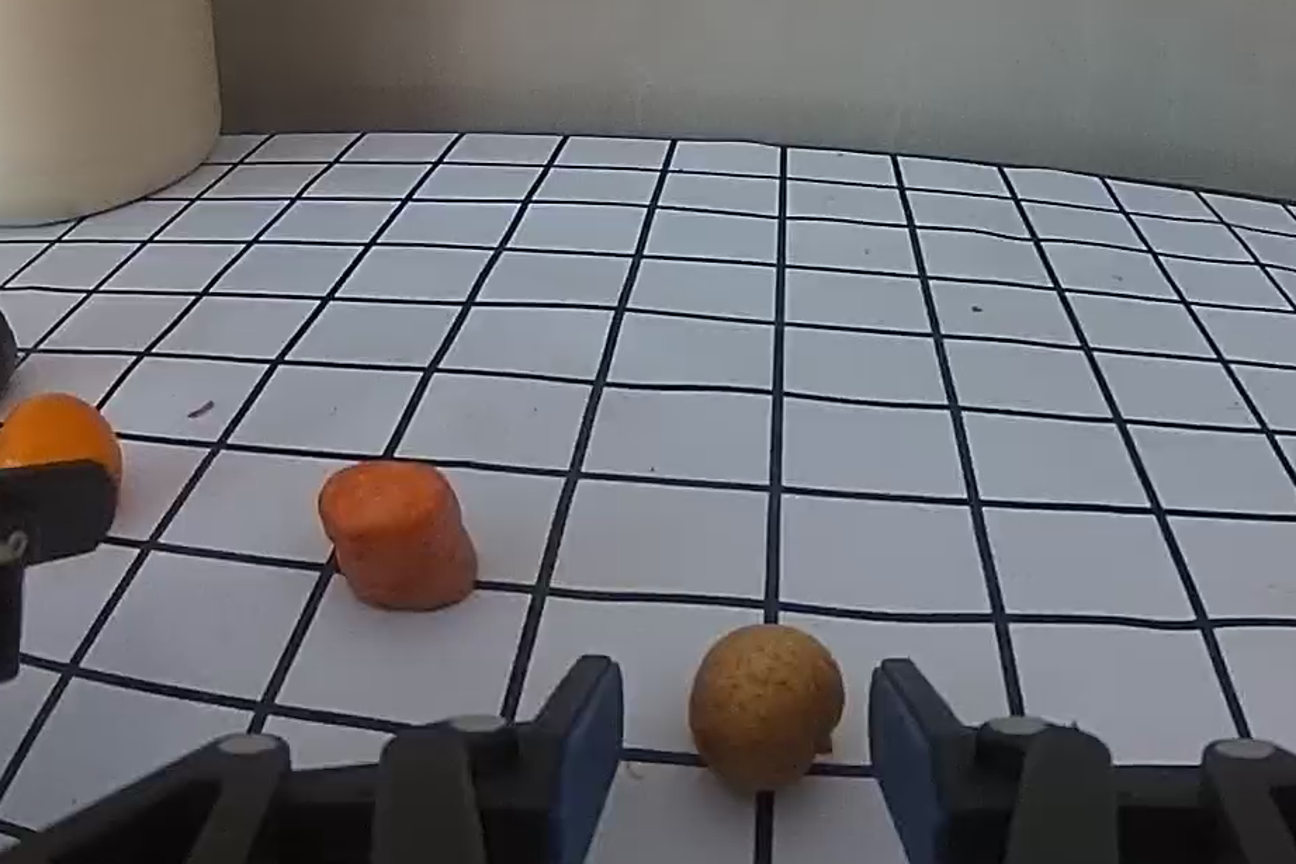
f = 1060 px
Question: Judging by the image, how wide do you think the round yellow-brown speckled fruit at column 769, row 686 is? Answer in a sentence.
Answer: The round yellow-brown speckled fruit at column 769, row 686 is approximately 25mm in width.

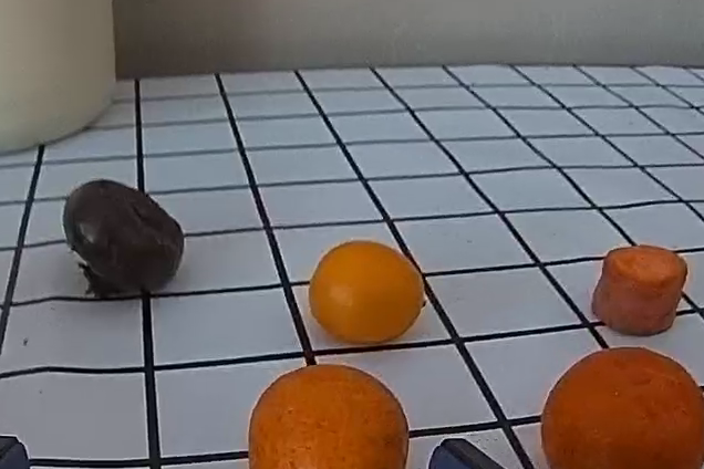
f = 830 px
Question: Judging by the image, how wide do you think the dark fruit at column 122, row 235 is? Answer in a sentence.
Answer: The dark fruit at column 122, row 235 is approximately 39mm in width.

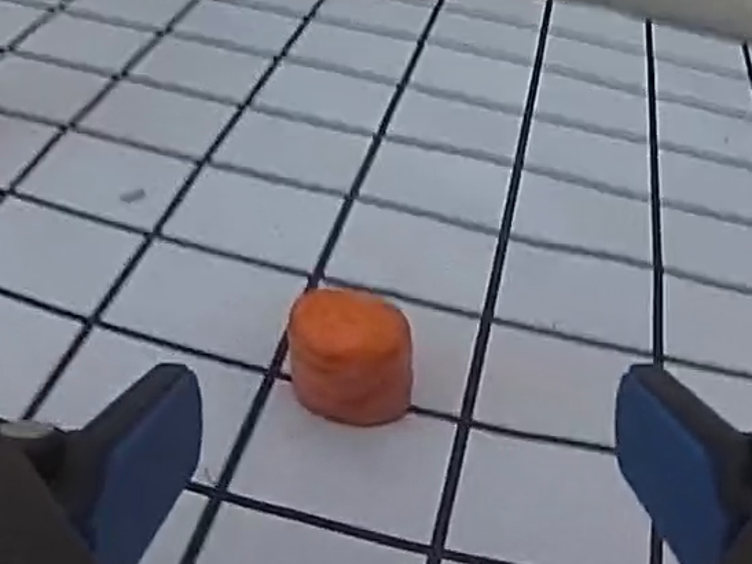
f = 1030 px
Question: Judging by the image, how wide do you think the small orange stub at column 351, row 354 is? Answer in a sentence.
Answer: The small orange stub at column 351, row 354 is approximately 27mm in width.

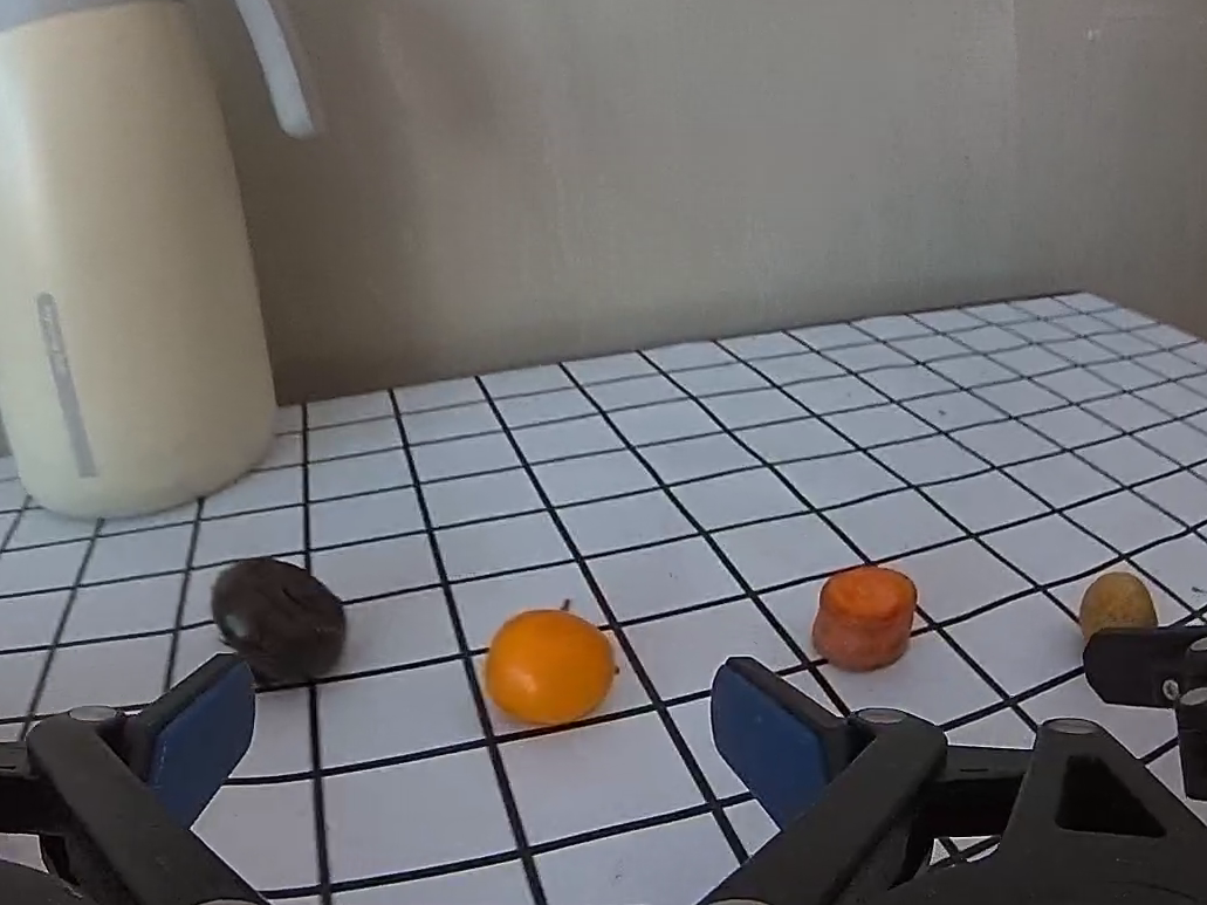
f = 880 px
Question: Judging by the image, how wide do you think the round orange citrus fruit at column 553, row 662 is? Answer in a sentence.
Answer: The round orange citrus fruit at column 553, row 662 is approximately 33mm in width.

